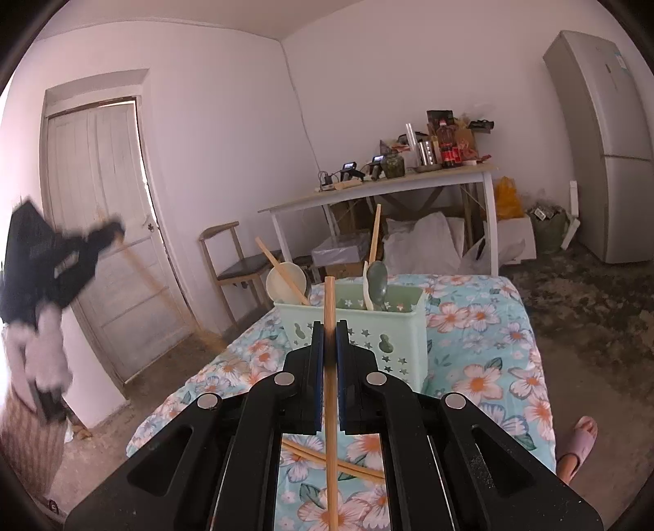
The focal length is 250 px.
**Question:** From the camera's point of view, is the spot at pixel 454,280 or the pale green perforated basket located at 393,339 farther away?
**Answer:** The spot at pixel 454,280.

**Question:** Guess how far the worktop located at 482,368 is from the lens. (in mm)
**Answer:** ~259 mm.

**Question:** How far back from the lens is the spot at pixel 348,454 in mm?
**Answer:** ~214 mm.

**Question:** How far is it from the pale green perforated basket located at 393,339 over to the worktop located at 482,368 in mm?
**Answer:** ~146 mm.

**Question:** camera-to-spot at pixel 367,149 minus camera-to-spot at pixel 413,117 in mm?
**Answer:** ~350 mm.

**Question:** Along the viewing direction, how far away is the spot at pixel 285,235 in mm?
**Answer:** ~2162 mm.

